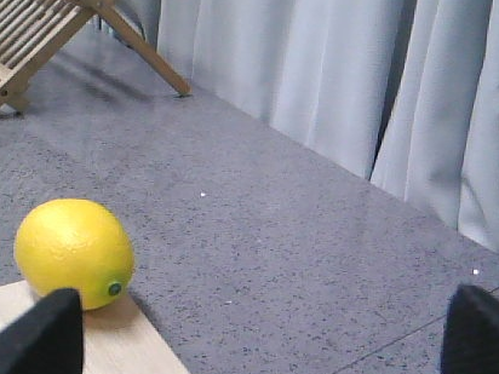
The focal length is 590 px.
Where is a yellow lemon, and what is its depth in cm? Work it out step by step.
Location: (72, 245)
Opposite edges: (17, 231), (132, 269)
Size in pixels = √((132 - 17)² + (269 - 231)²) = 121 px
True size ≈ 7.5 cm
Depth = focal length × true size / size in pixels = 590 × 7.5 / 121 = 36.6 cm
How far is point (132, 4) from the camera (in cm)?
101.1
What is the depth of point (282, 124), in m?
0.79
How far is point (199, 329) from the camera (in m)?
0.41
